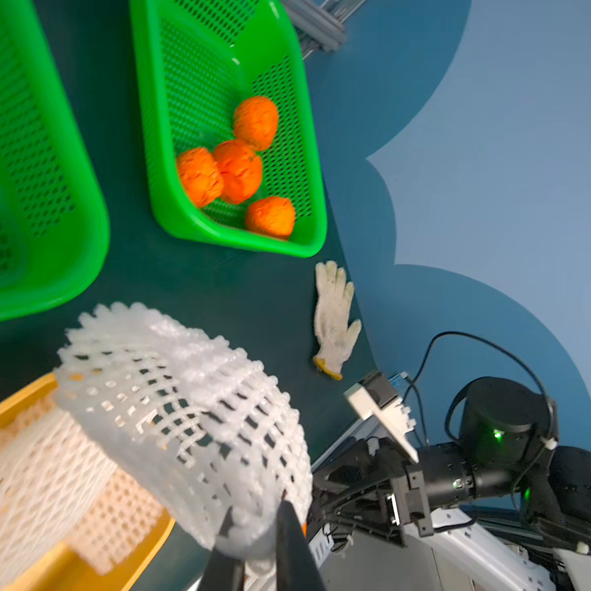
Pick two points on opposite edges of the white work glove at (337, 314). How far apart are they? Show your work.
Actual size ~ 20.1 cm
Edge pixels: (336, 379), (338, 268)
Size in the image = sqrt((338 - 336)**2 + (379 - 268)**2) = 111 px
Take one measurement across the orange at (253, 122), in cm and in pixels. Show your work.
Actual size ~ 6.3 cm
Edge pixels: (234, 122), (278, 124)
Size in the image = sqrt((278 - 234)**2 + (124 - 122)**2) = 44 px
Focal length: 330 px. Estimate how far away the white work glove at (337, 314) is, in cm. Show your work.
Depth = focal length * actual size / size in the image = 330 * 20.1 / 111 = 59.8 cm
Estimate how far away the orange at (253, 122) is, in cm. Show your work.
Depth = focal length * actual size / size in the image = 330 * 6.3 / 44 = 47.2 cm
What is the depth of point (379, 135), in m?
0.648
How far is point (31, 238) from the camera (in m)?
0.284
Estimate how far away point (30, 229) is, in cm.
28.3
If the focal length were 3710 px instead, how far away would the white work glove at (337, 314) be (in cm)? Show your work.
Depth = focal length * actual size / size in the image = 3710 * 20.1 / 111 = 671.8 cm
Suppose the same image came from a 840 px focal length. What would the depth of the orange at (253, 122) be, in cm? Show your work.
Depth = focal length * actual size / size in the image = 840 * 6.3 / 44 = 120.3 cm
